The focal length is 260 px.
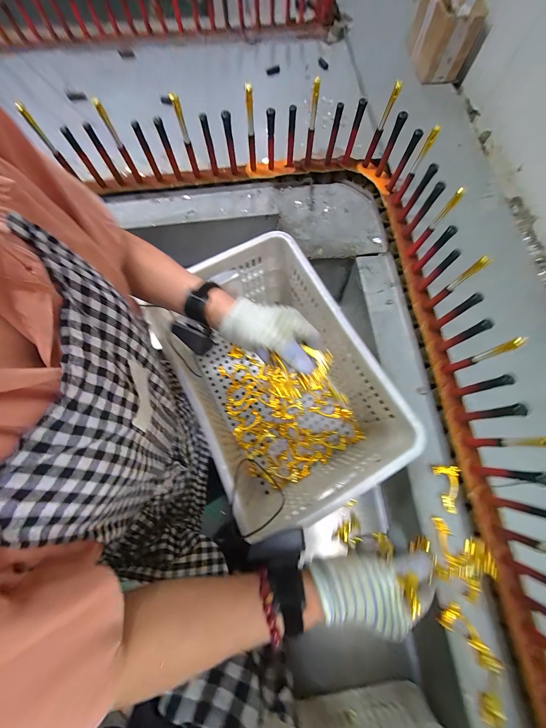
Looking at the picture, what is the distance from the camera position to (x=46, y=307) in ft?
0.59

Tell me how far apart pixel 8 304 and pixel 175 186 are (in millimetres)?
707

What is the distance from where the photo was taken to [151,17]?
890 mm

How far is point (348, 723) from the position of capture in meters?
0.52

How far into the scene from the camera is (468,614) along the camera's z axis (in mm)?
479

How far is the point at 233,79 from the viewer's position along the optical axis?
0.80m

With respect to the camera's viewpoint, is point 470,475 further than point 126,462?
Yes

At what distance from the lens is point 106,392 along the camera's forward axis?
0.21 m

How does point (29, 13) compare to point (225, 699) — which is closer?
point (225, 699)

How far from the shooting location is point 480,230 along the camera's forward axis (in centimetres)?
77.0

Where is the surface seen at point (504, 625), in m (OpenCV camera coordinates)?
(0.430, 0.487, 0.489)

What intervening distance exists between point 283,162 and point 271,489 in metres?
0.86

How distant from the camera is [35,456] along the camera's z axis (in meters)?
0.16

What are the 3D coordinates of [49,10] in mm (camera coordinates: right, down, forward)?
(-693, -1098, 816)

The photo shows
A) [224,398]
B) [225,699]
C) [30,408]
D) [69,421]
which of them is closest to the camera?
[30,408]

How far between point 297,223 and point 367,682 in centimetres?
110.8

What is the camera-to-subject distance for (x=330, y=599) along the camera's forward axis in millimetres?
277

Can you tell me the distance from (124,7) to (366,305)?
1230mm

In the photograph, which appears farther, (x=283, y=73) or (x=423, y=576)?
(x=283, y=73)

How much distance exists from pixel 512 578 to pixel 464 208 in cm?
91.4

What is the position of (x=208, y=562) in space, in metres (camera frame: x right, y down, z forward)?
(-0.091, 0.280, 0.371)

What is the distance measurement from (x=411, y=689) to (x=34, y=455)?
877 mm

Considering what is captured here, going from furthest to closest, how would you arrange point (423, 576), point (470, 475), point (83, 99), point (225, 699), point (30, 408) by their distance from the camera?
point (83, 99), point (470, 475), point (225, 699), point (423, 576), point (30, 408)
